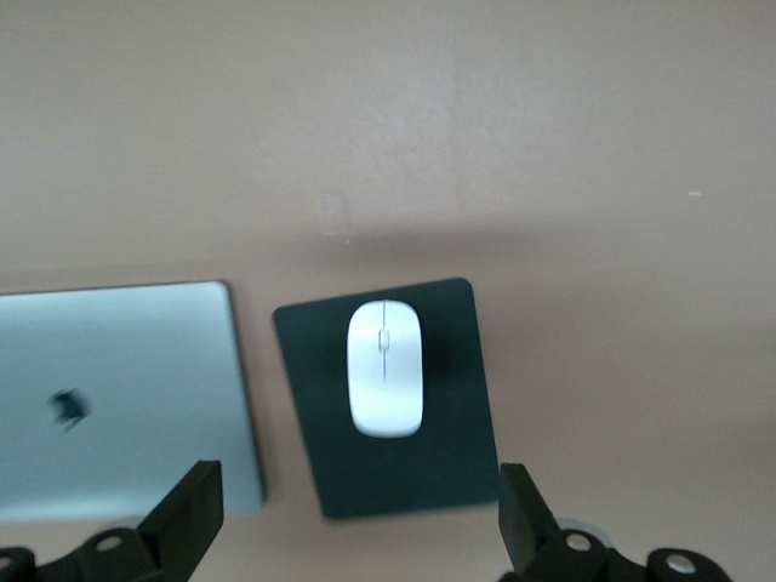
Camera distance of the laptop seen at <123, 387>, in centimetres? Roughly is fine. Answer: about 39 centimetres
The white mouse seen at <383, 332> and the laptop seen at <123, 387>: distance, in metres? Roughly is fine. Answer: about 0.23 metres
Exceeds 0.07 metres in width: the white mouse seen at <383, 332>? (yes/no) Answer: no
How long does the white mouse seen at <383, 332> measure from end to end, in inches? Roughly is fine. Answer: about 4 inches
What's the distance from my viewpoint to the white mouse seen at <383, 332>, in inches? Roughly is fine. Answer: about 14 inches
